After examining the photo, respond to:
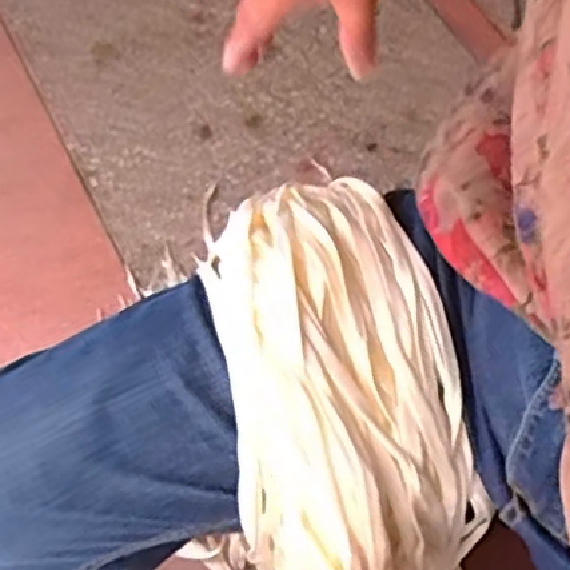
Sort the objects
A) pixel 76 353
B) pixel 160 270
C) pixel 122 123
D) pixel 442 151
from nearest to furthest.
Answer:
pixel 442 151 < pixel 76 353 < pixel 160 270 < pixel 122 123

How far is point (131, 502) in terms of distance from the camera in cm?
42.6

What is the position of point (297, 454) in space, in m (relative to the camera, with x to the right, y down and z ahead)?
(0.006, 0.079, 0.392)

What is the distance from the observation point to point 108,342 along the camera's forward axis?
17.08 inches

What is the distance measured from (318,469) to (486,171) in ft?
0.511

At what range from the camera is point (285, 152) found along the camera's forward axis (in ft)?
3.539

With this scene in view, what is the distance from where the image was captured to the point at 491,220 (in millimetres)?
337

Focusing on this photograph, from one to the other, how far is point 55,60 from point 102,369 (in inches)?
33.79

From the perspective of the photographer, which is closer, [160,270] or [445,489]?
[445,489]

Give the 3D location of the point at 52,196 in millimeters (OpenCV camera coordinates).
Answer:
(-294, -111, 1082)

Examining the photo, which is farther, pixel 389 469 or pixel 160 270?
pixel 160 270

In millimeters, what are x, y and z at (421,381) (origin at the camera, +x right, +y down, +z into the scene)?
(66, 47, 409)

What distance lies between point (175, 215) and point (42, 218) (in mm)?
174

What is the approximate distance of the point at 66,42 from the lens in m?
1.195

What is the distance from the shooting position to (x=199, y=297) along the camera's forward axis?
440mm

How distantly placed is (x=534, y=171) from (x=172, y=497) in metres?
0.244

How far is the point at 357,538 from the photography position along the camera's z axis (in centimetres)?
41.1

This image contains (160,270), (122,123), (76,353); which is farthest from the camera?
(122,123)

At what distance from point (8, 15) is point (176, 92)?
28.6 cm

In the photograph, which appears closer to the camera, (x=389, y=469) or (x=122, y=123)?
(x=389, y=469)

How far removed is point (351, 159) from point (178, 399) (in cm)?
70.1

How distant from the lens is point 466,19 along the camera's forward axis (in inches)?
46.71

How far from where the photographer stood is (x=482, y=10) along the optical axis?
1.185m
